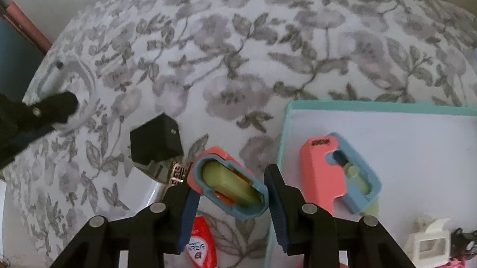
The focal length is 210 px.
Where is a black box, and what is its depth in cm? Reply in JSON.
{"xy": [156, 142], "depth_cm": 20.1}
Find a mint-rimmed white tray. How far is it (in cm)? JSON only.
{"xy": [286, 122], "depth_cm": 17.5}
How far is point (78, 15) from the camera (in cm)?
59.0
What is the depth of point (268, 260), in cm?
13.0
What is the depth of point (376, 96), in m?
0.18
